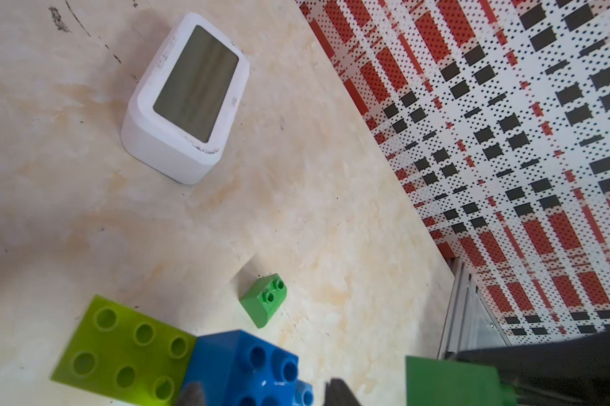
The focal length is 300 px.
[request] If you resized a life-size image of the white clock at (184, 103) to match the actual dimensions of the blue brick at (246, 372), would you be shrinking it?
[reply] yes
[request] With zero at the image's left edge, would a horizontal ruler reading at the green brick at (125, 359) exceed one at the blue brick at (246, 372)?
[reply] no
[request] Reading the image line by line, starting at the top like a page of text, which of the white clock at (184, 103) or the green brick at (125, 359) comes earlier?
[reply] the white clock
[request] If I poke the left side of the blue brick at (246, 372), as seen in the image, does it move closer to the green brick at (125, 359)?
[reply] no
